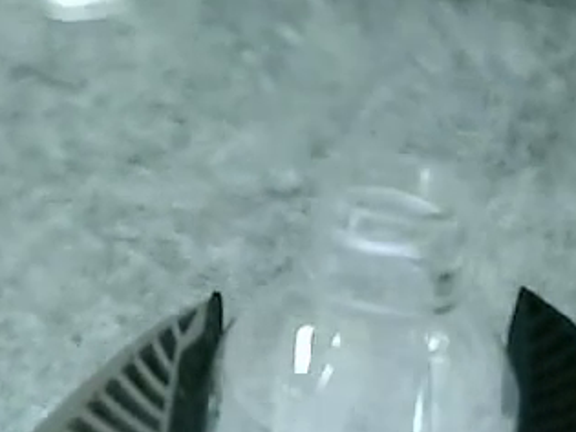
| the point at [55, 97] camera depth | 7.7 inches |
| est. distance the point at [44, 140] to the point at [130, 180] | 0.9 inches |
| real distance the point at [55, 97] to the point at [132, 323] | 2.5 inches |
| lens-to-point at [229, 162] distance | 7.9 inches |
| depth reading for the point at [149, 244] | 8.4 inches |
| Distance (the point at [174, 169], the point at [149, 244]) | 0.9 inches |
| camera range to the point at [132, 323] | 8.8 inches |
| the point at [44, 140] range from camera | 7.9 inches |
